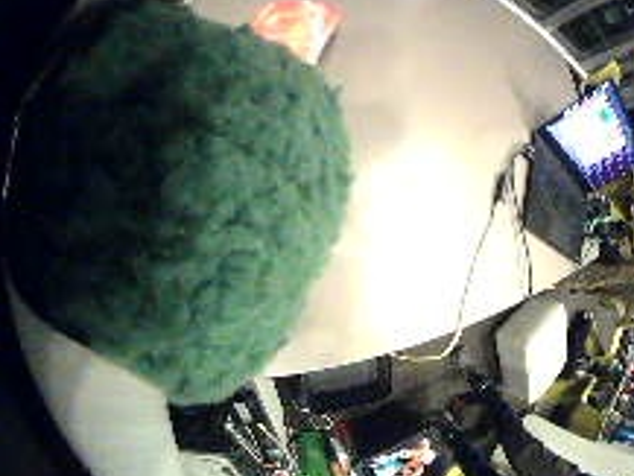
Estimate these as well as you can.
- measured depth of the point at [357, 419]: 97.2 cm
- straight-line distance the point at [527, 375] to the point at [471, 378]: 34.8 cm
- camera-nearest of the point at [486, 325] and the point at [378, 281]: the point at [378, 281]
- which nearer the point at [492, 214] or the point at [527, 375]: the point at [492, 214]
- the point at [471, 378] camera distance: 91.6 cm
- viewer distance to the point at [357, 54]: 27.3 cm
